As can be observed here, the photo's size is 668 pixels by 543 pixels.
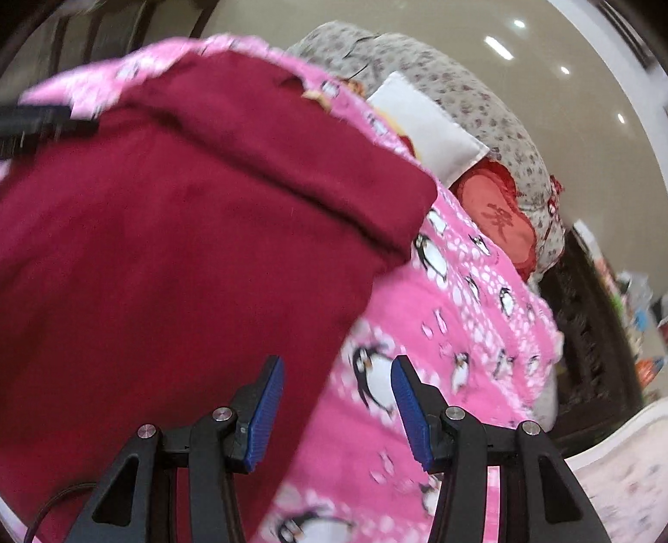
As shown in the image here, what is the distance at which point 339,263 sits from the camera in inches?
8.15

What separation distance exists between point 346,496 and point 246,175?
0.27 meters

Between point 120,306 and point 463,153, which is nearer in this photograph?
point 120,306

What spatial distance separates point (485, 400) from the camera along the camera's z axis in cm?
26.2

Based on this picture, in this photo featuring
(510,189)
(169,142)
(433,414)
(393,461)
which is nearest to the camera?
(433,414)

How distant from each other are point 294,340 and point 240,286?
4.9 cm

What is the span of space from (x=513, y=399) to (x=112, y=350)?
19.25 inches

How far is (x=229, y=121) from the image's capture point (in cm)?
22.9

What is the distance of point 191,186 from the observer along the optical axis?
19.0 cm

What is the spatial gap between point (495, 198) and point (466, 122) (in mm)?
281

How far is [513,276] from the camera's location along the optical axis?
1.362 ft

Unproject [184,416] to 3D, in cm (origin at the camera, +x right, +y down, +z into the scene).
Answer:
(-8.1, 7.5, 11.0)

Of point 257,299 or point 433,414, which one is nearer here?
point 433,414

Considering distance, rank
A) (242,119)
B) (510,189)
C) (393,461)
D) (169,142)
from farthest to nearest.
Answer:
(510,189)
(242,119)
(169,142)
(393,461)

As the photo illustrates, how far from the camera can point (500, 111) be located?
69.0cm

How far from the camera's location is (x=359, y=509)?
4.77 inches

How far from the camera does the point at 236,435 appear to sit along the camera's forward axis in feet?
0.21

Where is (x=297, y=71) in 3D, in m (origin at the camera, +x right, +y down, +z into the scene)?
(-0.059, -0.336, 0.348)

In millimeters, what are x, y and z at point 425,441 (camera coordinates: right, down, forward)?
(28, 51, 65)

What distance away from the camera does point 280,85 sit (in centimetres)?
28.6

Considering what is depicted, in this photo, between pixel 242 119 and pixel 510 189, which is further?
pixel 510 189

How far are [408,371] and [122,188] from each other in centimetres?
23.4

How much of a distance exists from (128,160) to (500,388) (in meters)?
0.51
